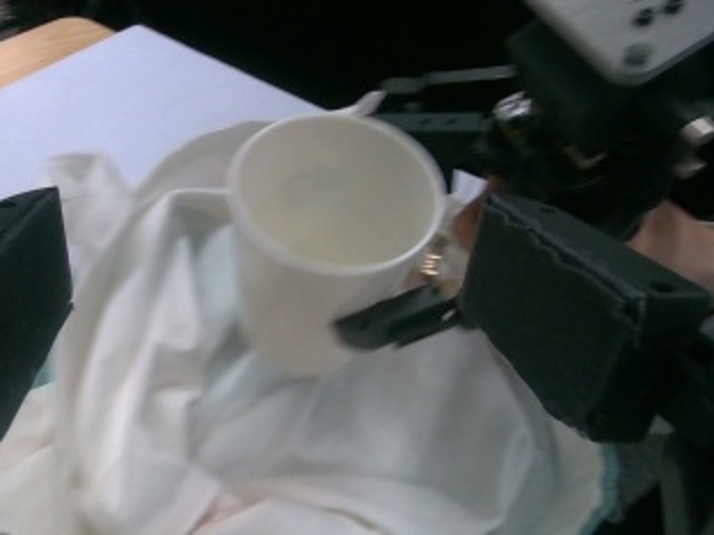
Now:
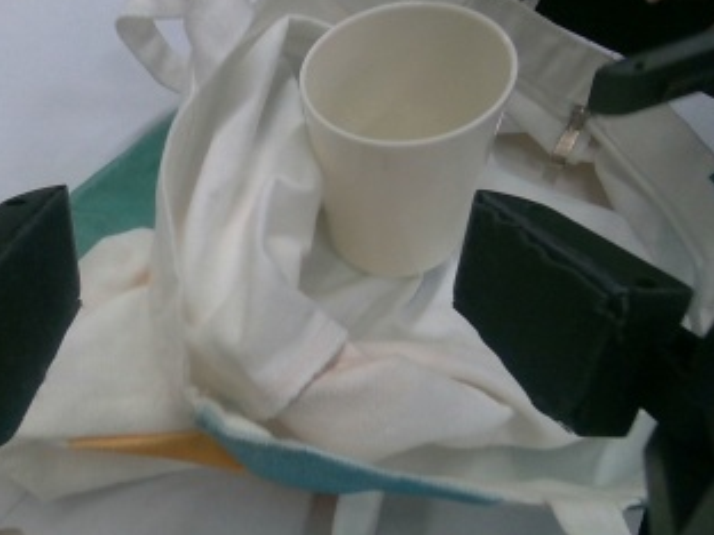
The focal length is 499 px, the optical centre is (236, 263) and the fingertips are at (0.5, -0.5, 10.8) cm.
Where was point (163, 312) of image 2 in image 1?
[60, 477]
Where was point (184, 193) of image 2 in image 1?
[81, 360]
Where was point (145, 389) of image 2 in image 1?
out of view
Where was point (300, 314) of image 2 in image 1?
[174, 477]
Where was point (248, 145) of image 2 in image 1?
[141, 308]
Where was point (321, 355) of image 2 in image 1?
[192, 514]
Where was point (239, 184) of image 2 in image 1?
[133, 343]
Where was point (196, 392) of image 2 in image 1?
out of view
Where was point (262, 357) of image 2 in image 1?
[139, 522]
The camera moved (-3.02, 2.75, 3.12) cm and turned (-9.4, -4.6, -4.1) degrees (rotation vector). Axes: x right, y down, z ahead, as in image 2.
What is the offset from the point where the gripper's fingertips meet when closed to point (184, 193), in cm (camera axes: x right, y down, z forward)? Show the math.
Same point in image 1: (81, 360)
Lens distortion: small
Without the rotation = (81, 360) rotated by (9.4, 4.6, 4.1) degrees = (123, 266)
Parallax in y = 266 − 193 = 73 px
Pixels from centre = 266 − 263 = 3 px
Depth = (focal length × move down − pixels from centre × move ahead) / parallax = (499 × 2.75 − 3 × 3.12) / 73 = (1372.25 − 9.36) / 73 = 1362.89 / 73 = 18.7 cm
Right of the camera = (x − centre x) × depth / focal length = (184 − 236) × 18.7 / 499 = -1.9 cm
Down from the camera = (y − centre y) × depth / focal length = (193 − 263) × 18.7 / 499 = -2.6 cm
From the fingertips = (right, down, depth) − fingertips = (-1.9, -2.6, 18.7) − (0.5, -0.5, 10.8) = (-2.4, -2.1, 7.9) cm
Between the fingers? no
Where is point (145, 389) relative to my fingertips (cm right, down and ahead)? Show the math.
Same point in image 1: out of view, so can't triangulate
Depth ≈ 16.4 cm
Right of the camera = (x − centre x) × depth / focal length = (145 − 236) × 16.4 / 499 = -3.0 cm
Down from the camera = (y − centre y) × depth / focal length = (389 − 263) × 16.4 / 499 = 4.1 cm
From the fingertips = (right, down, depth) − fingertips = (-3.0, 4.1, 16.4) − (0.5, -0.5, 10.8) = (-3.5, 4.6, 5.6) cm
Between the fingers? no
